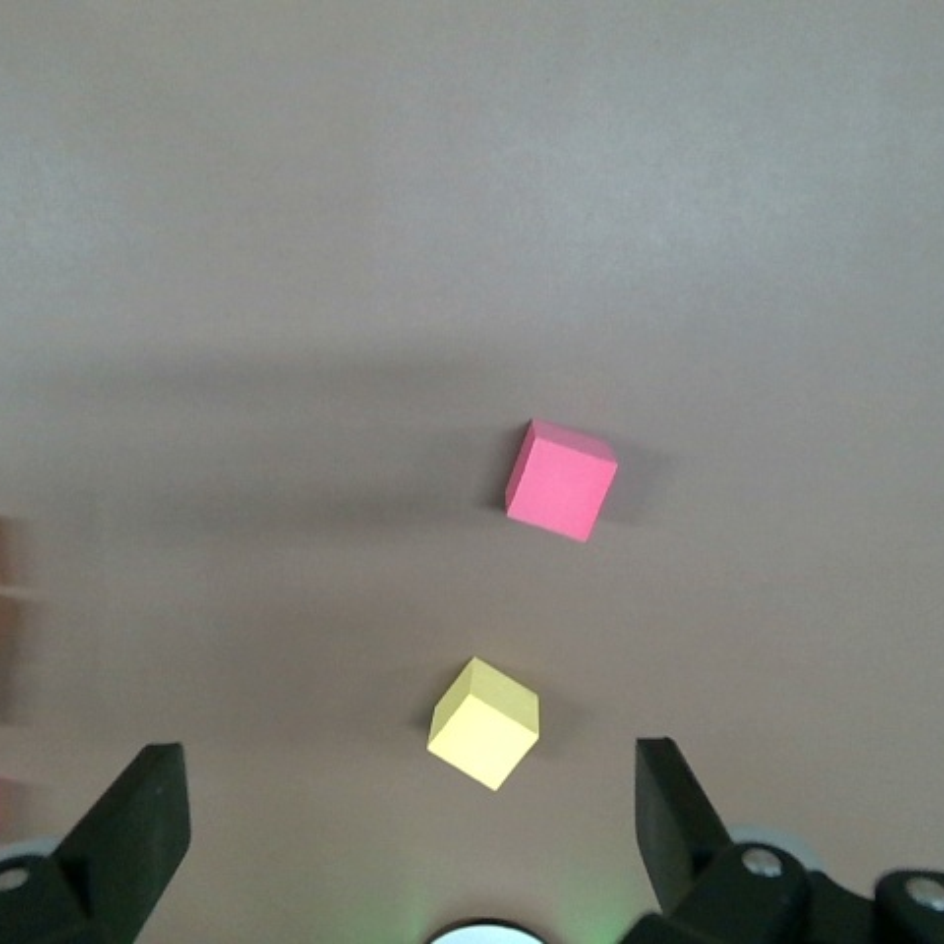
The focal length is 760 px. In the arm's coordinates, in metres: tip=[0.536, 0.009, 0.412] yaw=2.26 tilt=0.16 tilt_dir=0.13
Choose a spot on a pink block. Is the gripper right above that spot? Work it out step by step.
Pink block: pixel (565, 467)
Going straight down, the gripper lands at: (491, 414)
Offset right in the picture ≈ 0.052 m
Offset up in the picture ≈ -0.025 m
Picture right, in the arm's axes = (cos(yaw), sin(yaw)) = (cos(2.26), sin(2.26)) = (-0.636, 0.772)
Picture up, in the arm's axes = (-sin(yaw), cos(yaw)) = (-0.772, -0.636)
Move = offset right * picture right + offset up * picture up = 0.052 * (-0.636, 0.772) + (-0.025) * (-0.772, -0.636) = (-0.014, 0.056) m
New position = tip + move = (0.536, 0.009) + (-0.014, 0.056) = (0.522, 0.065) m
Distance to move = sqrt((-0.014)^2 + 0.056^2) = 0.058 m
Lined up (within 0.02 m)? 0.058 >= 0.02, so no
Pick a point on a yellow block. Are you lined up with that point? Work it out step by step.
Yellow block: pixel (486, 722)
Going straight down, the gripper lands at: (491, 414)
Offset right in the picture ≈ -0.001 m
Offset up in the picture ≈ -0.223 m
Picture right, in the arm's axes = (cos(yaw), sin(yaw)) = (cos(2.26), sin(2.26)) = (-0.636, 0.772)
Picture up, in the arm's axes = (-sin(yaw), cos(yaw)) = (-0.772, -0.636)
Move = offset right * picture right + offset up * picture up = -0.001 * (-0.636, 0.772) + (-0.223) * (-0.772, -0.636) = (0.173, 0.141) m
New position = tip + move = (0.536, 0.009) + (0.173, 0.141) = (0.709, 0.150) m
Distance to move = sqrt(0.173^2 + 0.141^2) = 0.223 m
Lined up (within 0.02 m)? 0.223 >= 0.02, so no
